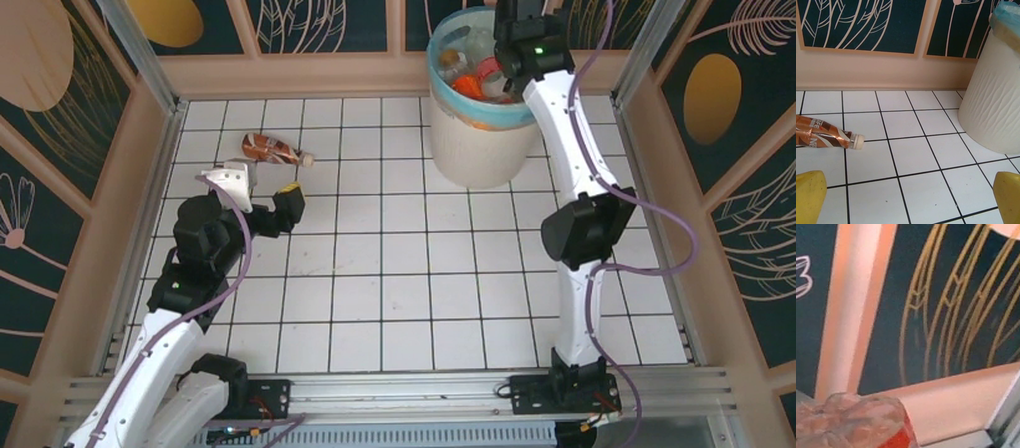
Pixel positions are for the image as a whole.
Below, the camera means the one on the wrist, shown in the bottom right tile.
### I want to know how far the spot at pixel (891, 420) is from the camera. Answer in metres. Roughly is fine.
0.15 m

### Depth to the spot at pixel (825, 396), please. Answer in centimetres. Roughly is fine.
41 cm

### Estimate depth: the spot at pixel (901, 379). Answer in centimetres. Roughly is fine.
44 cm

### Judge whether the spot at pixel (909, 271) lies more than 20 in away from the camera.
no

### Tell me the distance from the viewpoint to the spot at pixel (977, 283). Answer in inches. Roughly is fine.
15 in

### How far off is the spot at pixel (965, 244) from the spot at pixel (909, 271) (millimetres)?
47 mm

